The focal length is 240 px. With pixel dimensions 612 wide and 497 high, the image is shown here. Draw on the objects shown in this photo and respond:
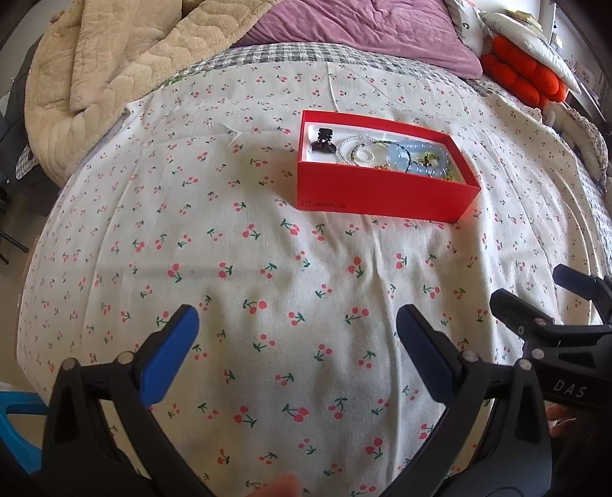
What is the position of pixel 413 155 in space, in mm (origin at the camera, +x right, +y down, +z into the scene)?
(126, -92, 218)

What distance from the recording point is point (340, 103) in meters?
0.324

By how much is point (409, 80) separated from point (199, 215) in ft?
1.463

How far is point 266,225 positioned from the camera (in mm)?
207

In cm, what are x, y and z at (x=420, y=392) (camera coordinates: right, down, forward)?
(9.4, 11.5, 13.2)

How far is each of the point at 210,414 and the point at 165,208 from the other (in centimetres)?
20.3

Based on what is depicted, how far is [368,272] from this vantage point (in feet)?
0.630

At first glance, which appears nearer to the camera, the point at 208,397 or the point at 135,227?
the point at 208,397

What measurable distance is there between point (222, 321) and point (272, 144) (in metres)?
0.205

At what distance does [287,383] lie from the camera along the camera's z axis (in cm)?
13.9

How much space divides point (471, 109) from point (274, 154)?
0.436 meters

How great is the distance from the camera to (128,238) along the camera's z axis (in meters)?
0.208

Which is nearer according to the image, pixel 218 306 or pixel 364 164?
pixel 218 306

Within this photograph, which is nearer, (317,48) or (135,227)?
(135,227)

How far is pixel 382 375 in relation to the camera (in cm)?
14.1

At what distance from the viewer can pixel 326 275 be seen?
0.191 meters

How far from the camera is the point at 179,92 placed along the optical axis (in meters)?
0.337
